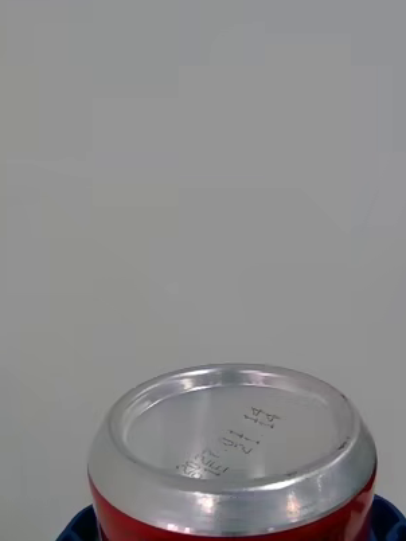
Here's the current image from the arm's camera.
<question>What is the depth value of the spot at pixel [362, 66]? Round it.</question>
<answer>Approx. 39 centimetres</answer>
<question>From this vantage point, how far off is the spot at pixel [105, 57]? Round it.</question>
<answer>Approx. 27 centimetres</answer>
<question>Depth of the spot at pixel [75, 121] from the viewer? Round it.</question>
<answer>Approx. 26 centimetres</answer>
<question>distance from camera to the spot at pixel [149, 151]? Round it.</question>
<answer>Approx. 29 centimetres</answer>
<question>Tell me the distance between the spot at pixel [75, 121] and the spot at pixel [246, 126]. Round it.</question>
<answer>Approx. 11 centimetres</answer>
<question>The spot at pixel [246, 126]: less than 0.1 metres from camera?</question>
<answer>No</answer>
